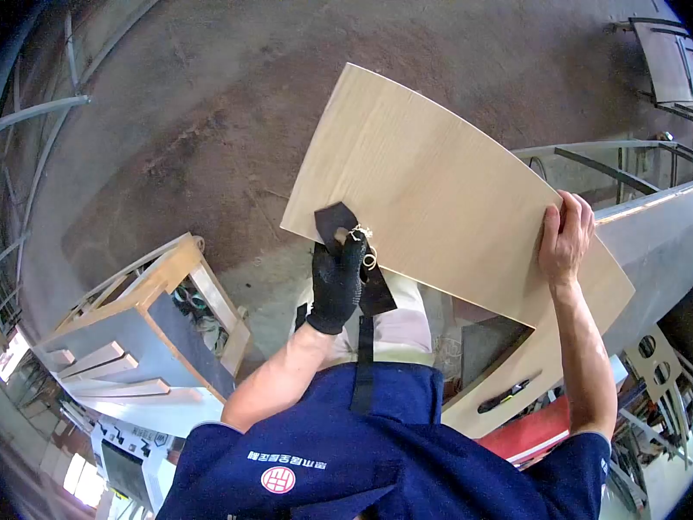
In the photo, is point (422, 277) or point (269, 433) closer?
point (269, 433)

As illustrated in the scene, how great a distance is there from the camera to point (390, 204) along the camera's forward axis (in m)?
0.314

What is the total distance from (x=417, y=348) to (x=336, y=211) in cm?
38.8

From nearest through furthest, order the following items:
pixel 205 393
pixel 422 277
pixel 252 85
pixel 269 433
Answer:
pixel 269 433 < pixel 422 277 < pixel 205 393 < pixel 252 85

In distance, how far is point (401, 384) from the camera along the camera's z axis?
0.472 metres

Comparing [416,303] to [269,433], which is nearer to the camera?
[269,433]

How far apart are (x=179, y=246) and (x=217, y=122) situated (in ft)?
1.830

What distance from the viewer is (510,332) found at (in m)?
0.426

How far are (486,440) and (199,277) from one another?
1.746 meters

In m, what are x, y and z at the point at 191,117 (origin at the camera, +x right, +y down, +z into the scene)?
(-0.709, -0.649, 0.939)

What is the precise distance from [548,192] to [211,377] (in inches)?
31.09

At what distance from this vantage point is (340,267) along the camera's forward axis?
1.086ft

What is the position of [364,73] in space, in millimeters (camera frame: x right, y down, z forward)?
(19, -198, 234)

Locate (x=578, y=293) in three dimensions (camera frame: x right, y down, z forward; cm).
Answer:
(34.9, 5.1, 28.7)

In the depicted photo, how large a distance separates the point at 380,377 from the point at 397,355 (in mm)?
69

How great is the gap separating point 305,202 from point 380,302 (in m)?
0.175

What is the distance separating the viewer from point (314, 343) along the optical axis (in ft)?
1.130

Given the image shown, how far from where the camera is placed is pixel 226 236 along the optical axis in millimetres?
1234

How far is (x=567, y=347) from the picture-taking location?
28.2 cm

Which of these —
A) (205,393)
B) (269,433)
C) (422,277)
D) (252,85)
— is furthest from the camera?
(252,85)

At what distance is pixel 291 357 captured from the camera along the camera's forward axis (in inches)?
13.41

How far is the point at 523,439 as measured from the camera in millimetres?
1109

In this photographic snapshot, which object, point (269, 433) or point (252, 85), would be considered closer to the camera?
point (269, 433)
